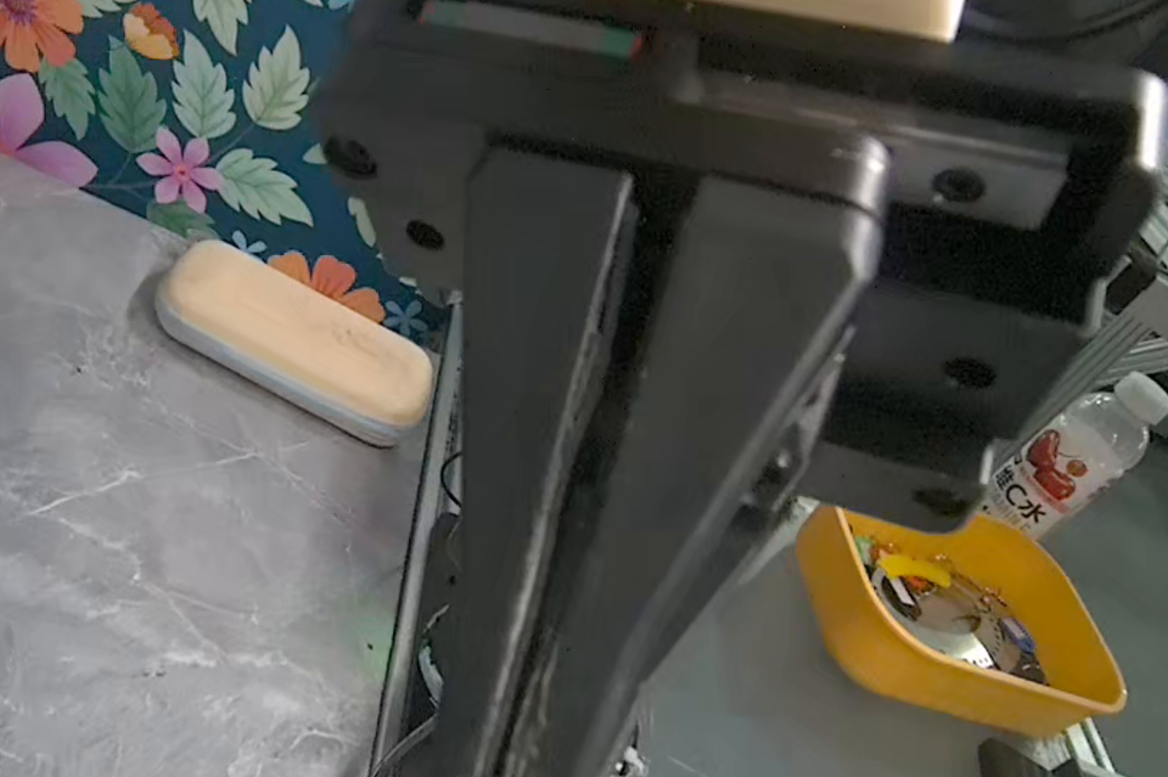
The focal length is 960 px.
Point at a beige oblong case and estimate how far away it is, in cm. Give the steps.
Pixel: (293, 340)
Edges: (164, 272), (425, 411)
Size in pixels = sqrt((425 - 164)**2 + (411 - 272)**2) = 296 px
Actual size ~ 17.8 cm
Depth = focal length * actual size / size in pixels = 960 * 17.8 / 296 = 57.7 cm
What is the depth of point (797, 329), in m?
0.105
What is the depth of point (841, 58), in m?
0.117
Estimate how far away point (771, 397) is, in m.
0.104
